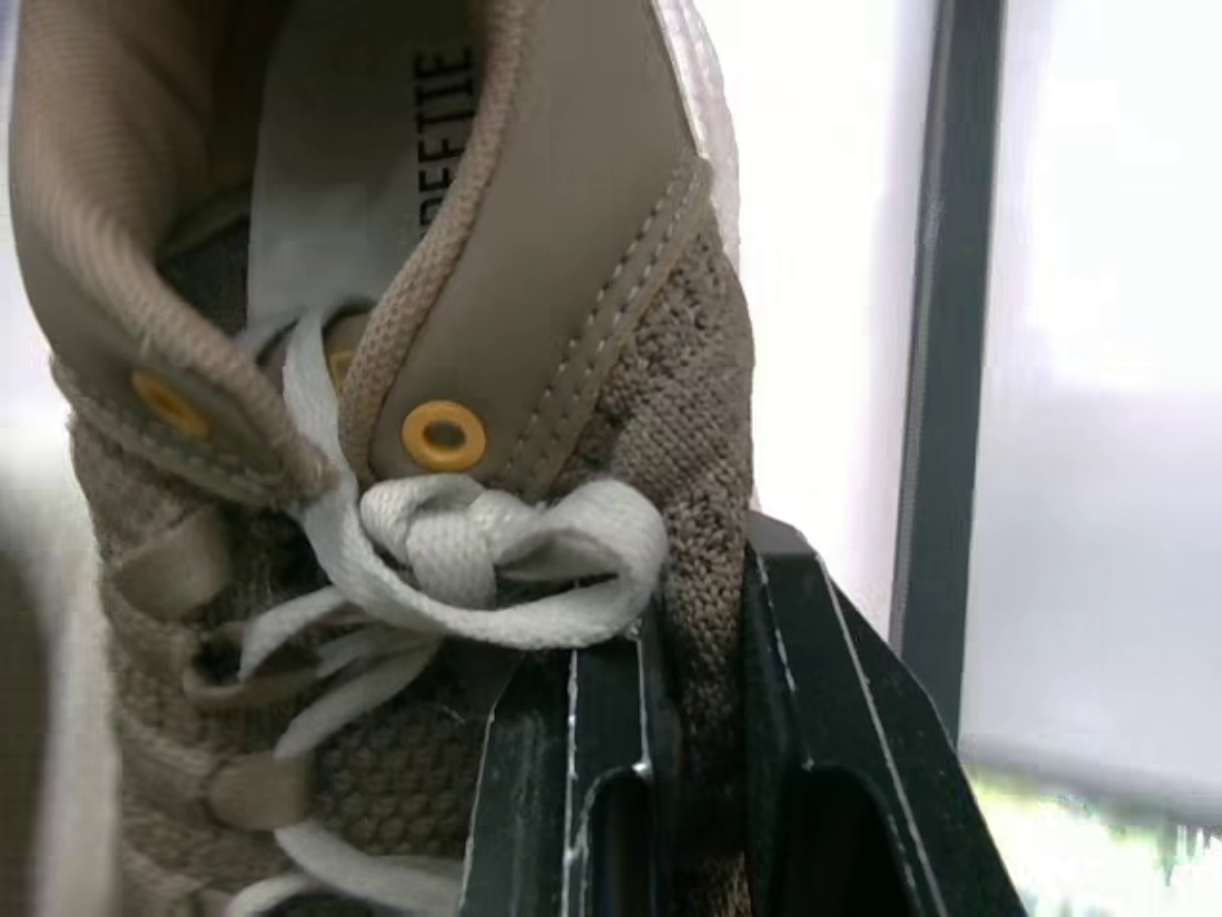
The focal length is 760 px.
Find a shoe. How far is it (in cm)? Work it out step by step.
Position in the image: (287, 329)
Edge pixels: (73, 457), (749, 457)
Size in pixels = 749 - 73 = 676 px
Physical size: about 7.0 cm
Depth = focal length * physical size / size in pixels = 760 * 7.0 / 676 = 7.9 cm
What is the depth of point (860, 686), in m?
0.066
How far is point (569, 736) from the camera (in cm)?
6.3
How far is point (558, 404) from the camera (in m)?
0.076
